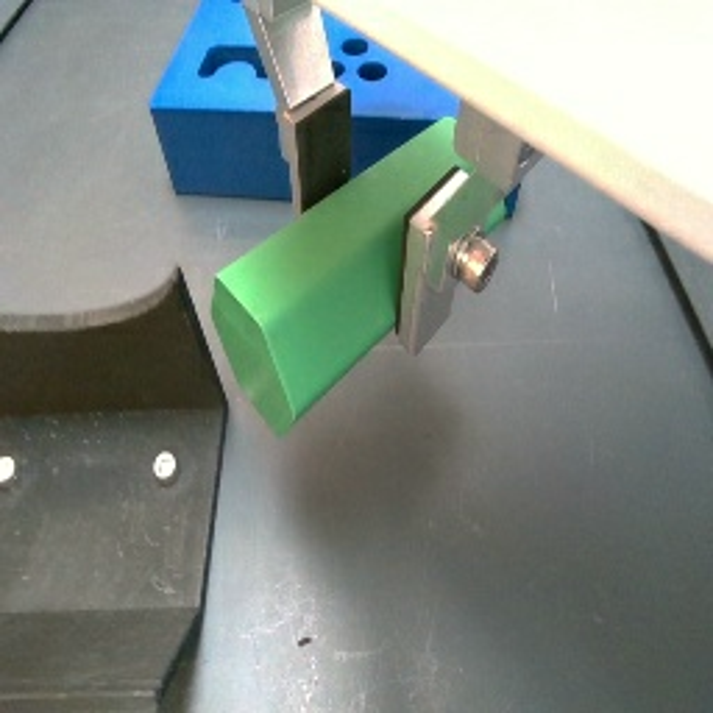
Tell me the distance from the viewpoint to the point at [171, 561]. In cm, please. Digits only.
18.2
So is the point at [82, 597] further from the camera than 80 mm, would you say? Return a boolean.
true
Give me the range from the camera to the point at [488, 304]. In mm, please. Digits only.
249
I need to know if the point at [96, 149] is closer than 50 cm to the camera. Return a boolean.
true
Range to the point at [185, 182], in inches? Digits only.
11.5
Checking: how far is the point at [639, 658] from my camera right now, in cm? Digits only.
16.7
